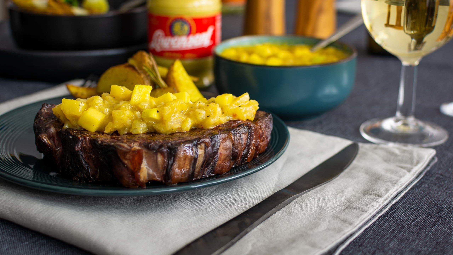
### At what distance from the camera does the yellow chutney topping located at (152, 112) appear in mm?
475

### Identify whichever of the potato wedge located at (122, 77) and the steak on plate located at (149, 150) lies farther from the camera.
potato wedge

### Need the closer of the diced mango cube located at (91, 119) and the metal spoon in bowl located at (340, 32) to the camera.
diced mango cube

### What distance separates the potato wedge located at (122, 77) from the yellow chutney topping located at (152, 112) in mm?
102

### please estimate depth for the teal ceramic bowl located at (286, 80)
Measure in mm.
628

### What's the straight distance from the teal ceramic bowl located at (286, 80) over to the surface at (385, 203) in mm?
180

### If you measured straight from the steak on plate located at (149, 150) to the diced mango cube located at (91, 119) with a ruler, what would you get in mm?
53

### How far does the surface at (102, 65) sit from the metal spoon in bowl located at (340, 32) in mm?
264

